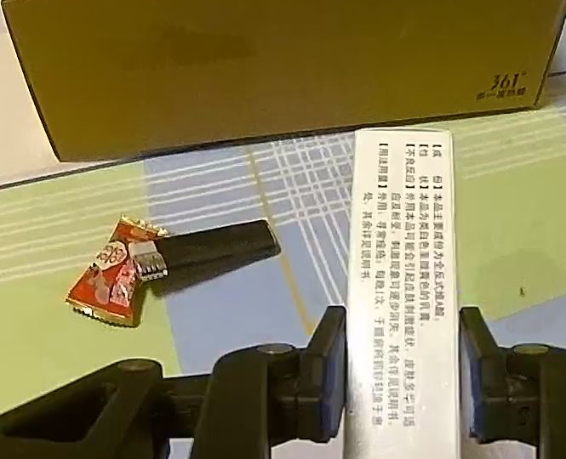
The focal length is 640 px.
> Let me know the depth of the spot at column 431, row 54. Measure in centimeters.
Somewhere near 36.7 centimeters.
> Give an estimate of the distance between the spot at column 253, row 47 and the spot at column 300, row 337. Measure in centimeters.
About 16.1 centimeters, straight-line.
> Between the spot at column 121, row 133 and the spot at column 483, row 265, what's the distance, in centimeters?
I'd say 23.3 centimeters.
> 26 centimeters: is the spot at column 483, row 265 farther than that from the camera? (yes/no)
yes
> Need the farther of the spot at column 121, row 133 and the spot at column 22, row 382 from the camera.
Farther: the spot at column 121, row 133
